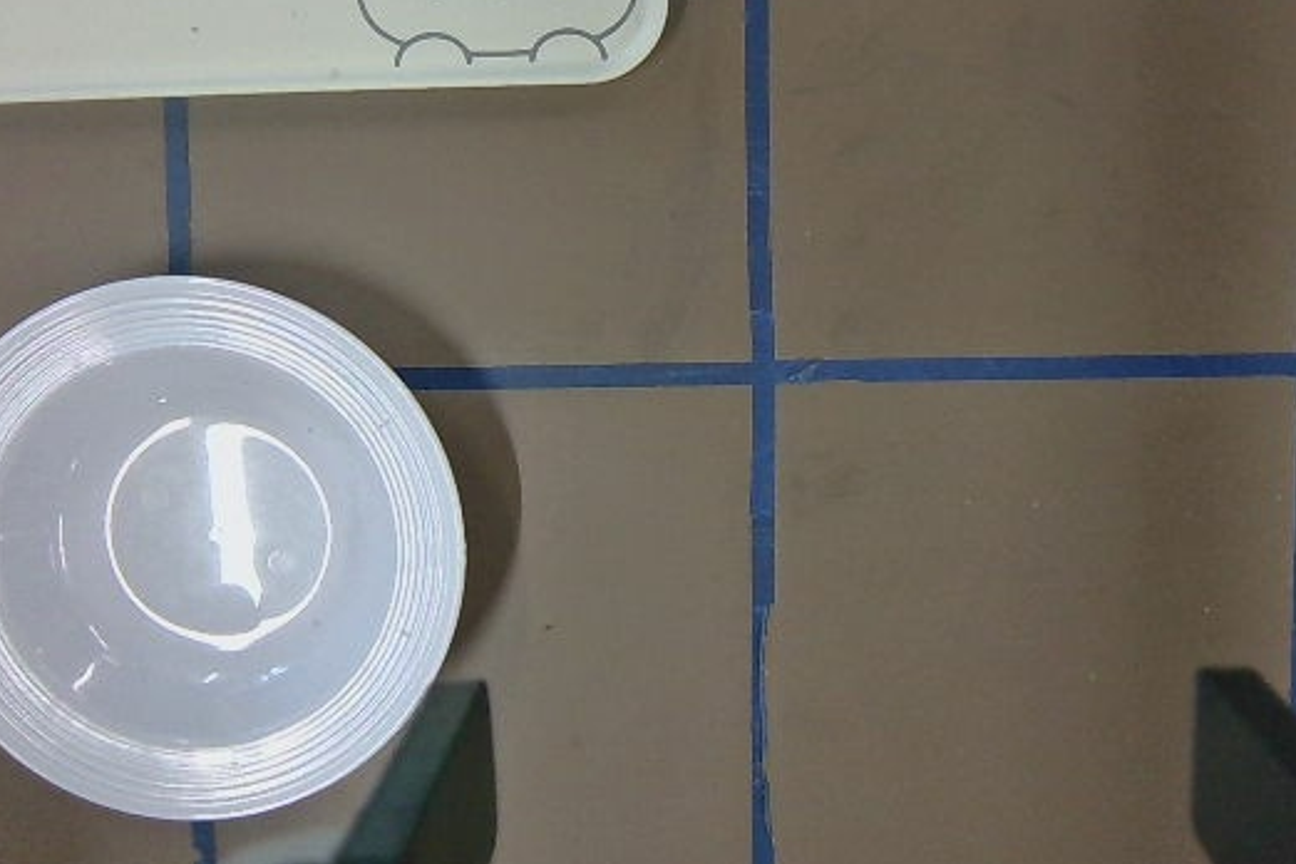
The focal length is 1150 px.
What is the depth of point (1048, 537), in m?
0.505
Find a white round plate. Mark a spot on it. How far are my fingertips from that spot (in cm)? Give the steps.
Where the fingertips would meet: at (834, 701), depth ~ 16.0 cm
White round plate: at (207, 522), depth ~ 48.8 cm
Forward = object depth - fingertip depth = 48.8 - 16.0 = 32.8 cm
Right of the fingertips ~ -24.1 cm
Down from the fingertips ~ 4.3 cm
Straight-line distance = sqrt(forward**2 + right**2 + down**2) = sqrt(32.8**2 + (-24.1)**2 + 4.3**2) = 40.9 cm
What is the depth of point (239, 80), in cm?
48.2
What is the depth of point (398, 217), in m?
0.489
